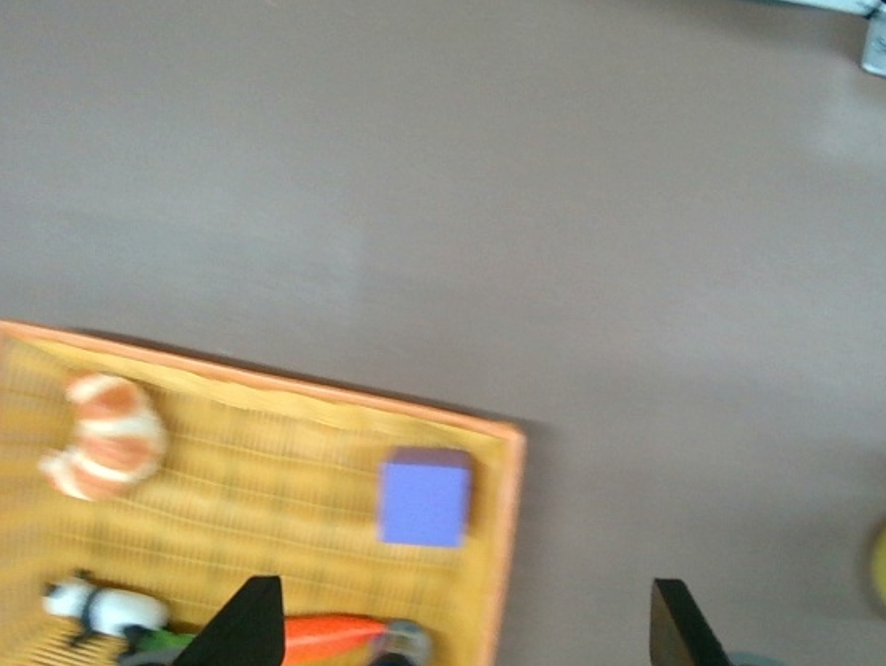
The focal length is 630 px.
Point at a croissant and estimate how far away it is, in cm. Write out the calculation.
Location: (102, 436)
Edge pixels: (88, 499), (131, 381)
Size in pixels = √((131 − 88)² + (499 − 381)²) = 126 px
Physical size ≈ 9.5 cm
Distance = focal length × physical size / size in pixels = 630 × 9.5 / 126 = 47.5 cm
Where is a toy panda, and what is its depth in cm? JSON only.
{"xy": [102, 608], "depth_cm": 48.8}
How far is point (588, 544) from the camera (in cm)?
53.0
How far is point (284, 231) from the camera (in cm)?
50.0
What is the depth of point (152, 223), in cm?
49.5
